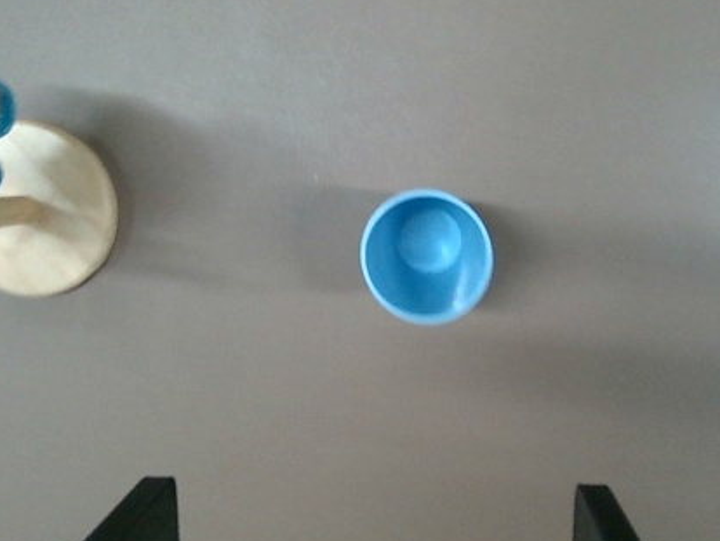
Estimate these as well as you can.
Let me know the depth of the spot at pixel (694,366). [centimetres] Around 49.0 cm.
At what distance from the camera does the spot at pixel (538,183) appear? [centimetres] The spot at pixel (538,183) sits about 48.4 cm away.
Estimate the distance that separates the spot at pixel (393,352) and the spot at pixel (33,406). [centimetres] Around 29.2 cm, point to point.
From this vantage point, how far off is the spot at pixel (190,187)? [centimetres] 51.6 cm or so.
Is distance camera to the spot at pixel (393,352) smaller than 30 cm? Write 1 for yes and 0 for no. 0
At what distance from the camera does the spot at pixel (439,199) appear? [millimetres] 454 mm.
